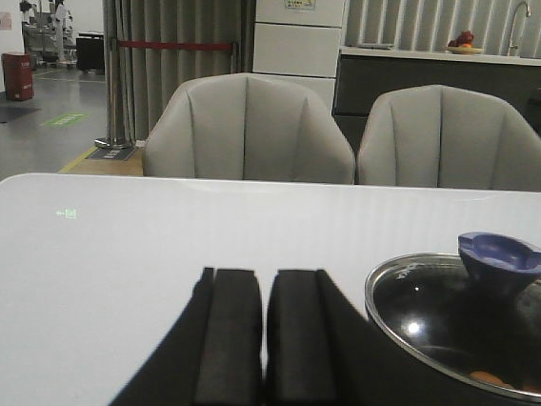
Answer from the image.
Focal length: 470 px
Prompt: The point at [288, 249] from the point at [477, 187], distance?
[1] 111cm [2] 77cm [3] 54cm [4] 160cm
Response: [2] 77cm

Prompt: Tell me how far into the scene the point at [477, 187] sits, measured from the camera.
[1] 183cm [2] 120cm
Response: [2] 120cm

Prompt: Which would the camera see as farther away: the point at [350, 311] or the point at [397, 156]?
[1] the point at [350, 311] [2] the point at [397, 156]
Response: [2] the point at [397, 156]

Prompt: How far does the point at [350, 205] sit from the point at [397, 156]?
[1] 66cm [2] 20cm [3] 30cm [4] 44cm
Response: [4] 44cm

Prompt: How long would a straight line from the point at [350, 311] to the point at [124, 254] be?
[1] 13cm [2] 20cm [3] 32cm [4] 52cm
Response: [4] 52cm

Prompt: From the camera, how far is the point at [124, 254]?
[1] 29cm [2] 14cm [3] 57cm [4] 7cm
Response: [3] 57cm

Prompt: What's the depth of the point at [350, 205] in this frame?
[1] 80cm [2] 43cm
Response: [1] 80cm

